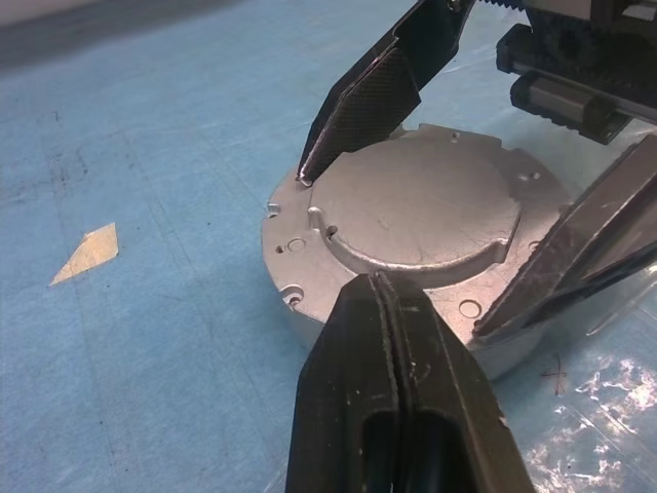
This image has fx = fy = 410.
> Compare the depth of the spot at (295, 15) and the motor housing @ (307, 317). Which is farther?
The spot at (295, 15)
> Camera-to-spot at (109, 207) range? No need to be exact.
~20 centimeters
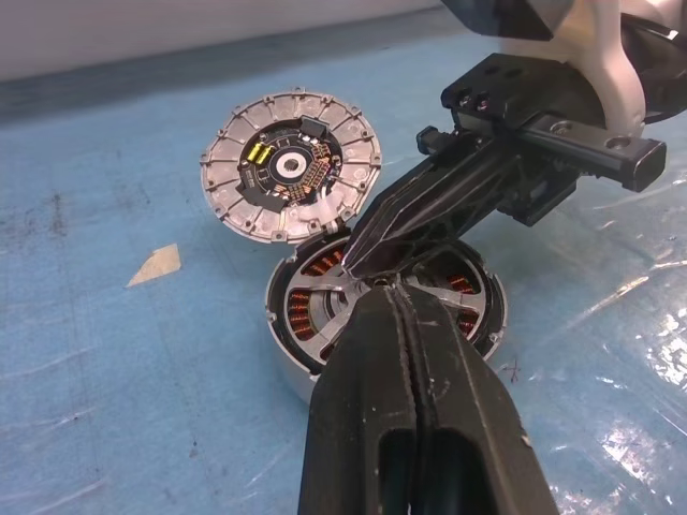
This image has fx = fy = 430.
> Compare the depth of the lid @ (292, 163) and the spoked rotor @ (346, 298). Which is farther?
The lid
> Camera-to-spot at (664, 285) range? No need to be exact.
~22 centimeters
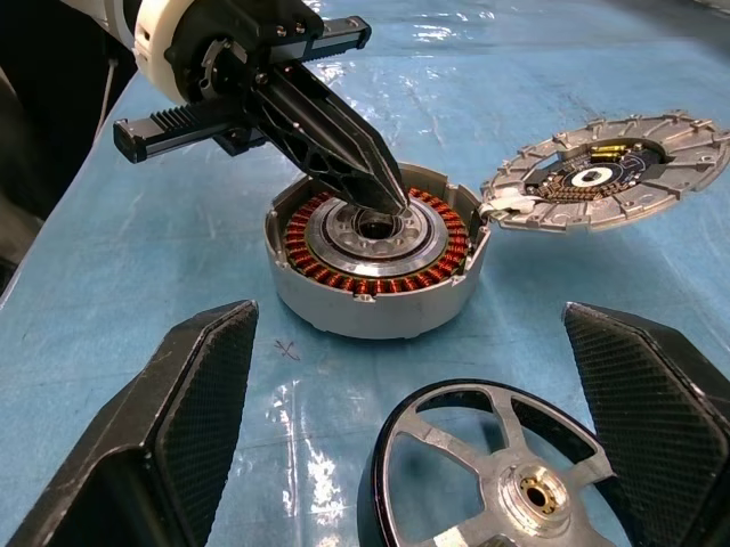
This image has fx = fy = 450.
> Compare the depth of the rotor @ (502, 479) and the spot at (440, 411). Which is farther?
The spot at (440, 411)
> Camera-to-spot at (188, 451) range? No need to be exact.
~6 centimeters
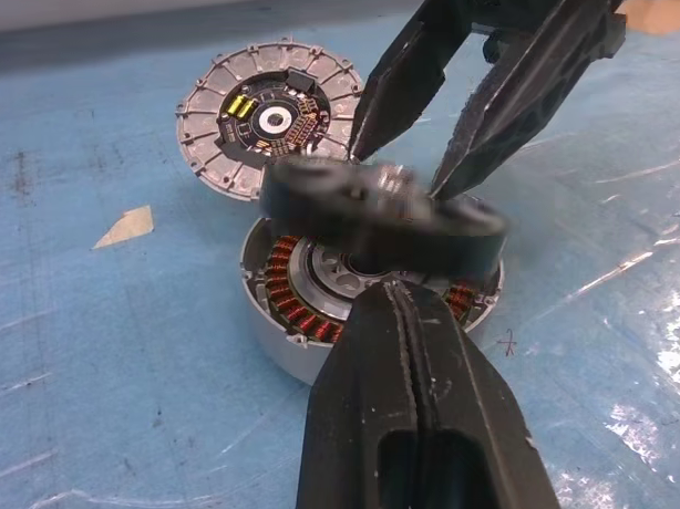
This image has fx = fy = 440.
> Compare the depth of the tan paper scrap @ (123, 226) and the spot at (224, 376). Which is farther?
The tan paper scrap @ (123, 226)
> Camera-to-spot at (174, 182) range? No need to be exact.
~26 centimeters
